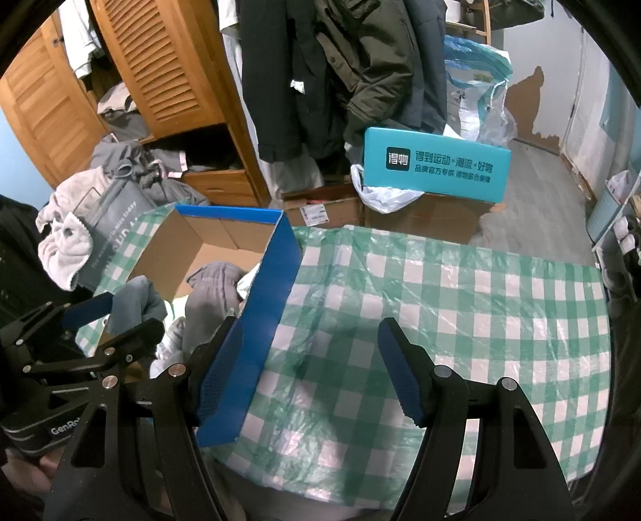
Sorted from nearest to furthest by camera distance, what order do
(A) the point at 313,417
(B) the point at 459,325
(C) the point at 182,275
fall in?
(A) the point at 313,417, (B) the point at 459,325, (C) the point at 182,275

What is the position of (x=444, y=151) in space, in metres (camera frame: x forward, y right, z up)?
(0.428, 0.283, 0.227)

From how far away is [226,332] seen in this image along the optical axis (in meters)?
0.100

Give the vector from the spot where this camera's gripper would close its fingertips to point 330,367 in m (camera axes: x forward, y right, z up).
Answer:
(0.164, 0.025, -0.102)

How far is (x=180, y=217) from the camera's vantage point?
401 millimetres

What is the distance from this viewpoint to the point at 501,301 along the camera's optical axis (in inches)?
11.65

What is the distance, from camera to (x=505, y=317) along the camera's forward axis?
284mm

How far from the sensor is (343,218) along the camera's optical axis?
78.6 cm

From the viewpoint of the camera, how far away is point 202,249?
0.464 m

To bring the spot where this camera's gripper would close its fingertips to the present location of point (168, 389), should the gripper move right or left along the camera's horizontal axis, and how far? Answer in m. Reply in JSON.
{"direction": "left", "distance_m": 0.048}

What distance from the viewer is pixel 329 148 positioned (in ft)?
1.914

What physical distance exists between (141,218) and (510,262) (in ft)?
2.773

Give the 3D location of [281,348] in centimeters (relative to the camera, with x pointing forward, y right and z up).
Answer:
(32.3, -4.0, -12.3)

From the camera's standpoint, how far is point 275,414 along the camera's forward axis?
10.61 inches

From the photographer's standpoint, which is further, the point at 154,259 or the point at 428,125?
the point at 428,125

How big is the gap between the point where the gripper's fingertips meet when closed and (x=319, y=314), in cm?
20.5

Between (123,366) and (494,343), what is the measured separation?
415 mm

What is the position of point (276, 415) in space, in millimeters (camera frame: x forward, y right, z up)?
(268, -43, -198)

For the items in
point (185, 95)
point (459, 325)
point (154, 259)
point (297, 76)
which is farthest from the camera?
point (185, 95)

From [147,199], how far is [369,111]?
667mm

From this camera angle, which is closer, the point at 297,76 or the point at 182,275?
the point at 182,275

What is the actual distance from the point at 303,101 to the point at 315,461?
2.264 ft

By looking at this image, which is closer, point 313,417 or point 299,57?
point 313,417

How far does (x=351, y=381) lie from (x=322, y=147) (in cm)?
52.6

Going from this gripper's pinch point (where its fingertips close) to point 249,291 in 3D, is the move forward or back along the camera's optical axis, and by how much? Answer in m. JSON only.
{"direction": "forward", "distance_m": 0.125}

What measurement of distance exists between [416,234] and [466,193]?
0.668 ft

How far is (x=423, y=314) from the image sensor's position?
0.319 metres
